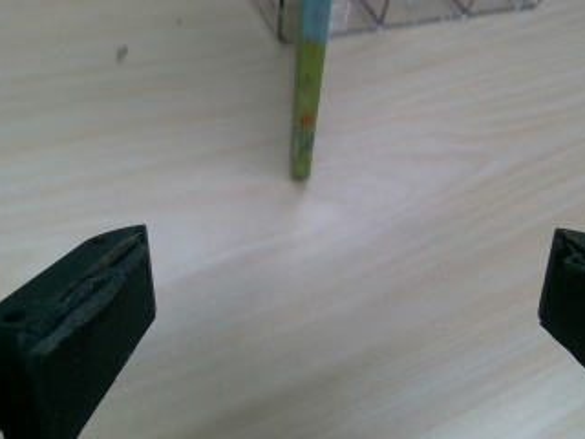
Which one is deeper in the image, pixel x=359, y=143 or pixel x=410, y=352? -> pixel x=359, y=143
Depth estimate for pixel x=392, y=295, please. Use mm. A rough figure will do. -> 187 mm
please estimate depth for pixel x=234, y=267
Use mm. A rough figure will do. -> 188 mm
